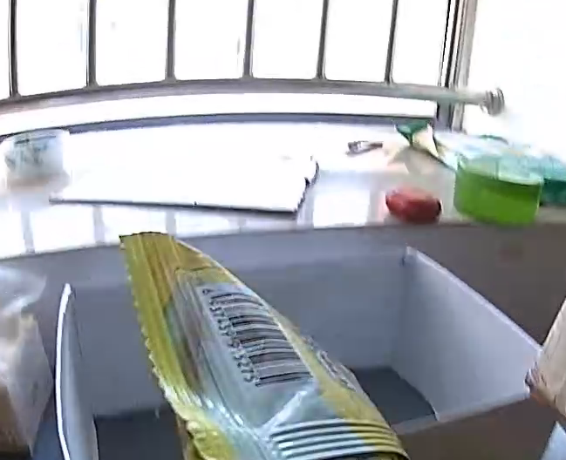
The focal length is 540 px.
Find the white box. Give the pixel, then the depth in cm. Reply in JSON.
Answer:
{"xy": [467, 295], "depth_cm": 39.2}

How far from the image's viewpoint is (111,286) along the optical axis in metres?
0.378

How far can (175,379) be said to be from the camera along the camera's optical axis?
8.9 centimetres

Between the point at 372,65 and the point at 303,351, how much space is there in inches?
35.84

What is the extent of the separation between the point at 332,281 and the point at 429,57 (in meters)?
0.727

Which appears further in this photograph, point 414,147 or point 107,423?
point 414,147

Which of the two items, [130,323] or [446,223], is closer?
[130,323]

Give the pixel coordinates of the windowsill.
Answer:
[153,225]

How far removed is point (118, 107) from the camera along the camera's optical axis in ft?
3.080

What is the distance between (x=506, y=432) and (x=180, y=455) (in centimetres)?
23.9

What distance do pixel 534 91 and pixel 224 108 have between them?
571 mm

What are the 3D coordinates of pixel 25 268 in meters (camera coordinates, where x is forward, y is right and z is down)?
(0.432, -0.225, 0.025)

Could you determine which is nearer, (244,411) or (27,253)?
(244,411)

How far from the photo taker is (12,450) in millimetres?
352

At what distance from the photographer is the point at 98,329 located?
38.2 cm

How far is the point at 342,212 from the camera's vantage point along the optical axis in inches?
21.53

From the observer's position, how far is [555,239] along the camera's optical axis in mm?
597

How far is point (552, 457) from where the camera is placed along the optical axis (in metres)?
0.344

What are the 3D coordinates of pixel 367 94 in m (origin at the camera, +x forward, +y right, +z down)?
(0.936, 0.146, -0.247)

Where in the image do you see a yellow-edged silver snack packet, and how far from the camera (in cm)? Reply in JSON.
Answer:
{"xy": [280, 435], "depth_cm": 8.4}
